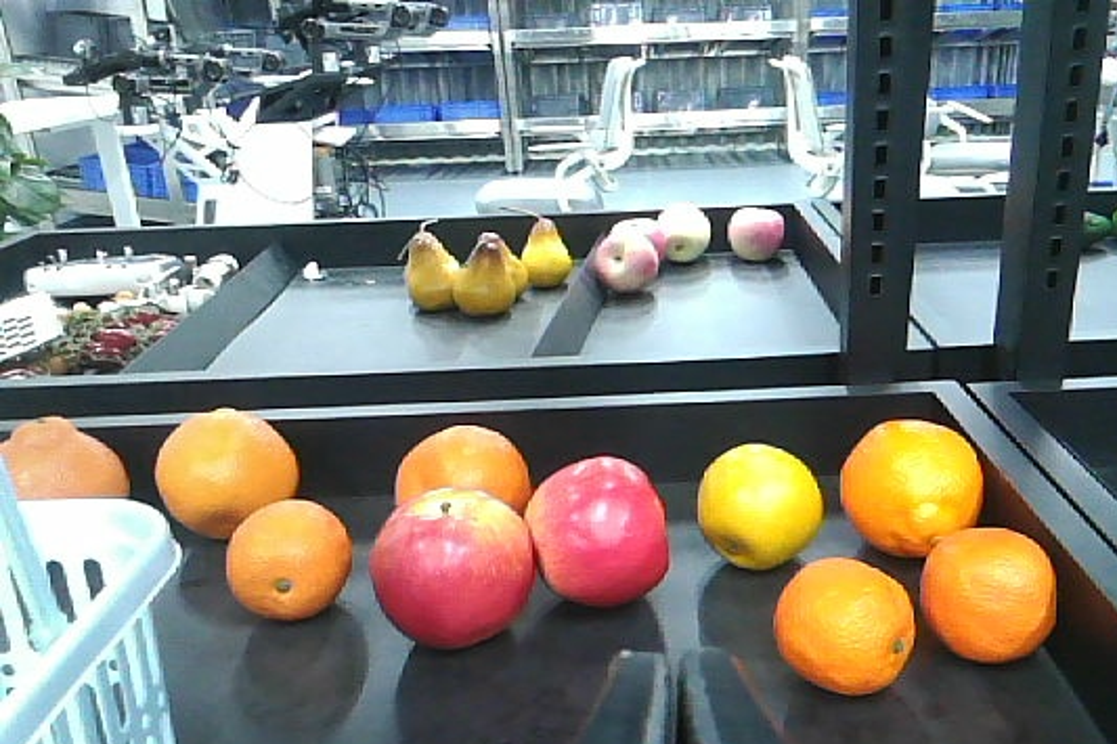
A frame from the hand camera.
Sweeping sideways from the photo's centre, which direction gets you to the yellow fruit located at column 761, row 504 before you hit the edge, left or right?
right
If a hand at the photo's centre retreats from the yellow fruit located at column 761, row 504, does it go left or right?
left
